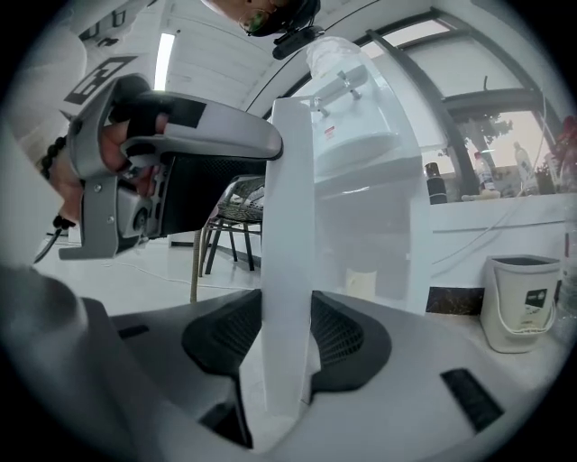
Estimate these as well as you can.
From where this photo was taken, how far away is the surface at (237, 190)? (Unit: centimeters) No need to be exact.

50

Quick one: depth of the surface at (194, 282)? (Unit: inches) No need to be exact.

17

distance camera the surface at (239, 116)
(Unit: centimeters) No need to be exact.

7

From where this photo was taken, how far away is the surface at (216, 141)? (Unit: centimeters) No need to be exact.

7

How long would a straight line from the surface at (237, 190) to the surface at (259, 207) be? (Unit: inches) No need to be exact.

5

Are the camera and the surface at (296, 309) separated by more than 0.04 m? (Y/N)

Y

